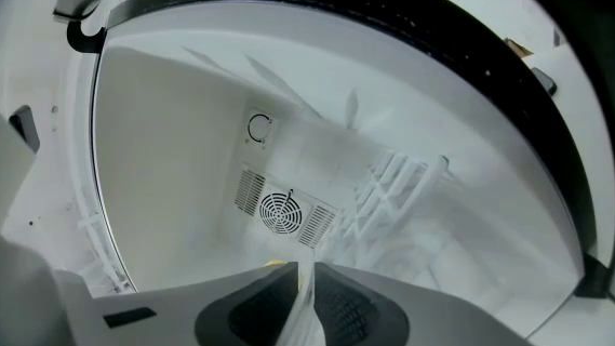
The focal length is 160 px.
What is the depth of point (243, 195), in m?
0.303
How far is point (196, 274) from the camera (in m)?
0.272
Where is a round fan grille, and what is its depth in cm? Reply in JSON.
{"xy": [281, 214], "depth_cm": 27.8}
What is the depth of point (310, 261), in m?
0.308
